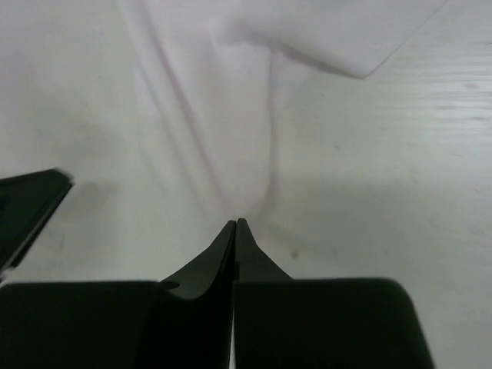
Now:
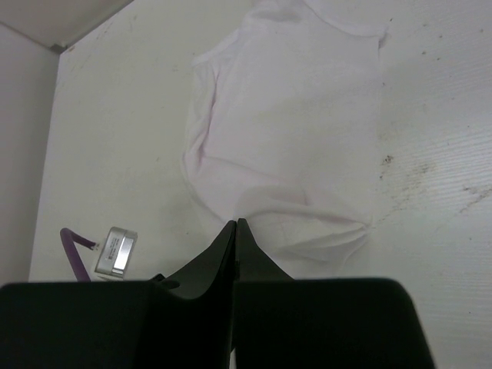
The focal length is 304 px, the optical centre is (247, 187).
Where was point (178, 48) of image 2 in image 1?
out of view
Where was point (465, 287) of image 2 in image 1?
out of view
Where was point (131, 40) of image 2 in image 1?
out of view
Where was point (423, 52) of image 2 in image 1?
out of view
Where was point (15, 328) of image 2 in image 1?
on the gripper
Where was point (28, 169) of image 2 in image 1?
out of view
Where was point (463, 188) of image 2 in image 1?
out of view
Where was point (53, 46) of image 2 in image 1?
out of view
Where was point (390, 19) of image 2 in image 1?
out of view
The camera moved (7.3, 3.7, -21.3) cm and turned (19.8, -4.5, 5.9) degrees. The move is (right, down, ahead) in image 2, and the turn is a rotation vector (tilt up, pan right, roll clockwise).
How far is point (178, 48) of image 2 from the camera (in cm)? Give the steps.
Match in image 1: out of view, so can't triangulate
Estimated depth ≈ 49.7 cm
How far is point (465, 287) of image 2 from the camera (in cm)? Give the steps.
Match in image 1: out of view, so can't triangulate
Estimated depth ≈ 24.0 cm
